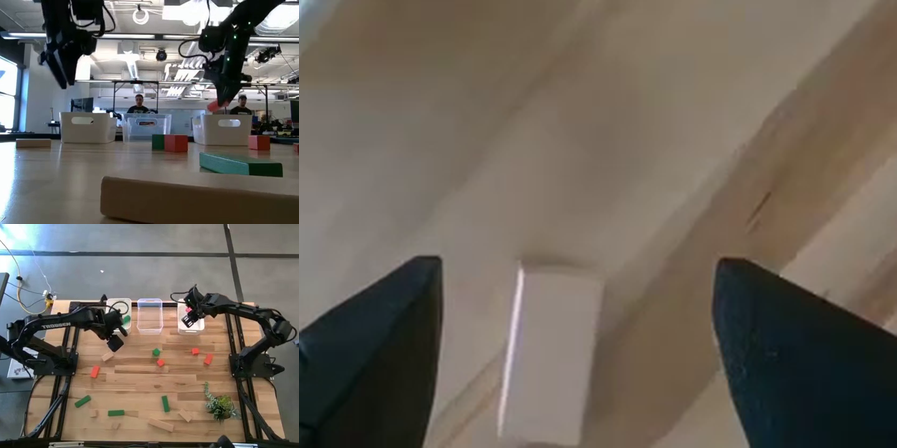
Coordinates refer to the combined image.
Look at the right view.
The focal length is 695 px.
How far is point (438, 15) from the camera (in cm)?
23.5
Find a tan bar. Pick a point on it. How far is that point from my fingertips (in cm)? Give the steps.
Where the fingertips would meet: pixel (591, 294), depth ≈ 11.0 cm
Tan bar: pixel (549, 353), depth ≈ 24.4 cm
Forward = object depth - fingertip depth = 24.4 - 11.0 = 13.4 cm
Right of the fingertips ≈ -0.2 cm
Down from the fingertips ≈ 4.4 cm
Total distance = sqrt(forward^2 + right^2 + down^2) = sqrt(13.4^2 + (-0.2)^2 + 4.4^2) = 14.1 cm
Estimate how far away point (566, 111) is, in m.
0.241
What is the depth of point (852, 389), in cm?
7.2
